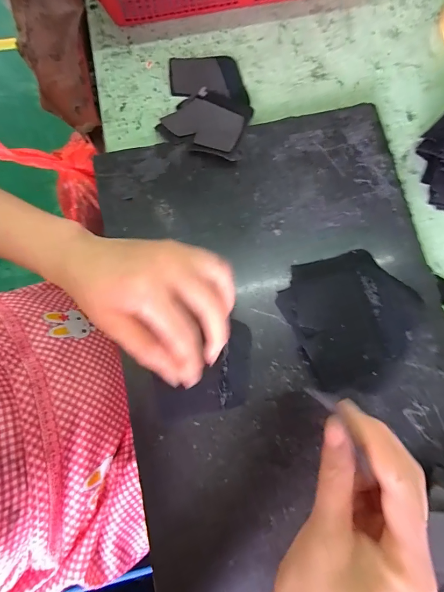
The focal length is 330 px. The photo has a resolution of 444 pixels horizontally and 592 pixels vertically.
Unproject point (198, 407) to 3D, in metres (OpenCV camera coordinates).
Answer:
(-0.019, 0.093, 0.290)

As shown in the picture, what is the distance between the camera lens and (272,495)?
0.28m

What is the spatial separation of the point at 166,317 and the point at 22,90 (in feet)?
5.04

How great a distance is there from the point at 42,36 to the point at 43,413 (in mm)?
438

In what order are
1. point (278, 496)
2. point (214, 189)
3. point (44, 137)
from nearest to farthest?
point (278, 496), point (214, 189), point (44, 137)

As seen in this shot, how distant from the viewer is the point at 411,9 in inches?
14.16

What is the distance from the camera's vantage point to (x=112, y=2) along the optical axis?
0.33 meters

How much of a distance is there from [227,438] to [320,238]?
197mm

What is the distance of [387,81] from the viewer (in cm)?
34.7

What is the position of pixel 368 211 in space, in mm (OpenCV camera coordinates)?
(144, -84, 305)

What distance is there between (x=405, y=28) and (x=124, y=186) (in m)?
0.39

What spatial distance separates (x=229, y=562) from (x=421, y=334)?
249mm

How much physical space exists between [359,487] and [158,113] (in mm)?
389

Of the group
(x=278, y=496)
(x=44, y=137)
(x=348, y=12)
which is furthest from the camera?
(x=44, y=137)

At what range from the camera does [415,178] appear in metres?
0.34

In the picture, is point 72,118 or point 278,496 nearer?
point 278,496

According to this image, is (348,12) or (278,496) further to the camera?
(348,12)

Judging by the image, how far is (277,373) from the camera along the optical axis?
0.29 meters

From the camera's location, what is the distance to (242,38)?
0.36 meters

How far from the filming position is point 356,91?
13.70 inches

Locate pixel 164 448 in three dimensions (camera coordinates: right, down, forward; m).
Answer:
(-0.047, 0.126, 0.290)

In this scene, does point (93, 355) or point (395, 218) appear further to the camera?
point (93, 355)

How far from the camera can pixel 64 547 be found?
35.4 cm
